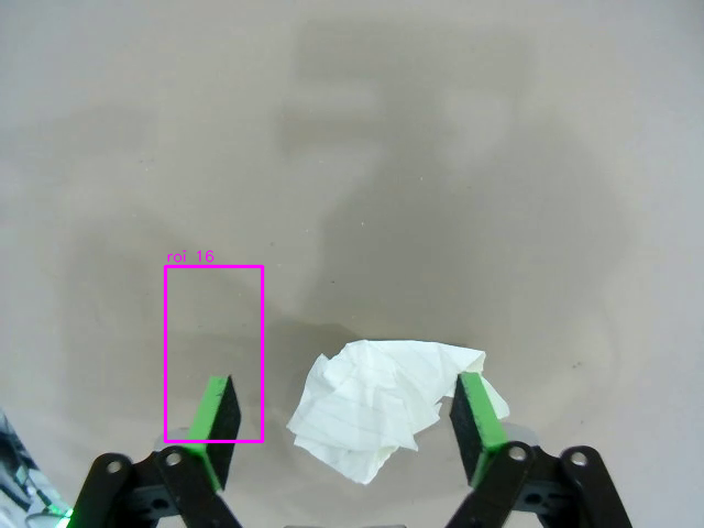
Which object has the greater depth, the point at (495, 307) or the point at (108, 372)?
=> the point at (108, 372)
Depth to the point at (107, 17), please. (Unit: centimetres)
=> 11.3cm
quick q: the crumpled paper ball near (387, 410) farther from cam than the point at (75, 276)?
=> no
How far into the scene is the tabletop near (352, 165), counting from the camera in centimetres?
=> 13.0cm
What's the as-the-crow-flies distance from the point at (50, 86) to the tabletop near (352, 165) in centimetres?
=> 13.8cm
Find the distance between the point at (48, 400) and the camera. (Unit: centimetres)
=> 18.8cm
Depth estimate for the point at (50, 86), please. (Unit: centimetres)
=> 12.3cm
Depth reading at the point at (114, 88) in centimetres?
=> 12.4cm
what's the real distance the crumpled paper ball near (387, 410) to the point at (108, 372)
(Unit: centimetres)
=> 14.2cm
